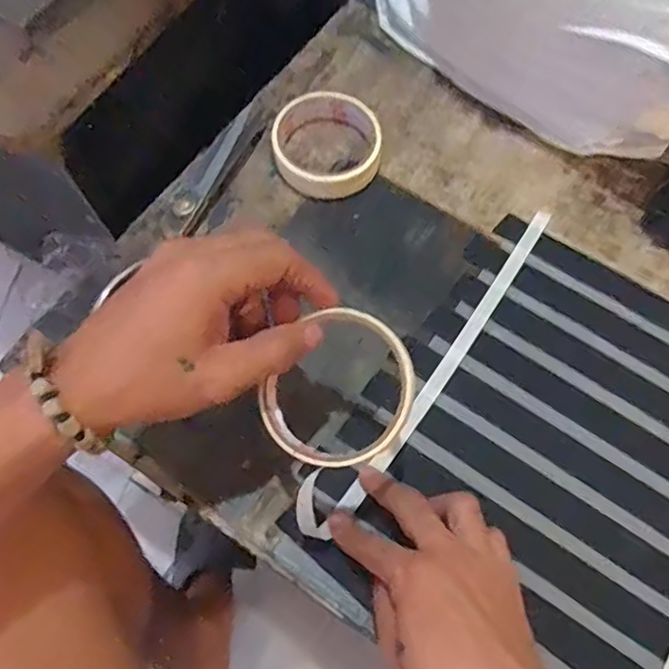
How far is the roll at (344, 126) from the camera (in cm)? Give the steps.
Edges: (271, 145), (382, 145)
Physical size ≈ 9.3 cm
Apparent size = 382 - 271 = 111 px
Focal length ≈ 590 px
Distance = focal length × physical size / apparent size = 590 × 9.3 / 111 = 49.4 cm
